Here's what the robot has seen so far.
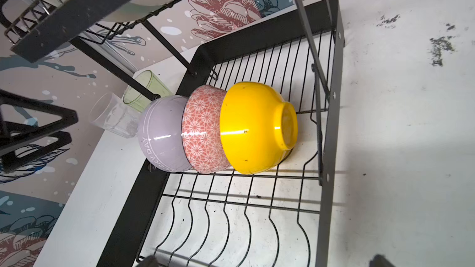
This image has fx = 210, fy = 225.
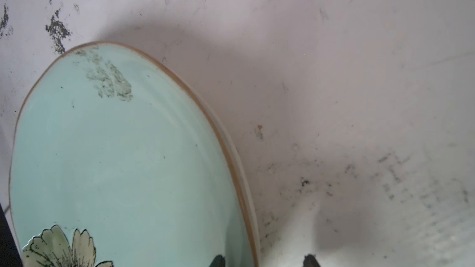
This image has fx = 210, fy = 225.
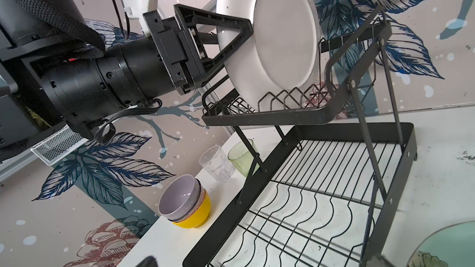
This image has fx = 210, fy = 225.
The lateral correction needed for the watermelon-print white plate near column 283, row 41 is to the right.
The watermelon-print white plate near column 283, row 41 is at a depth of 28.9cm.
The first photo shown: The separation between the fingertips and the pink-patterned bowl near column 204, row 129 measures 18.1cm.
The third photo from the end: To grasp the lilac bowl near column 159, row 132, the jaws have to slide left.
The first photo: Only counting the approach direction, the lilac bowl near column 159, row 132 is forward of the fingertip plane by 20.1cm.
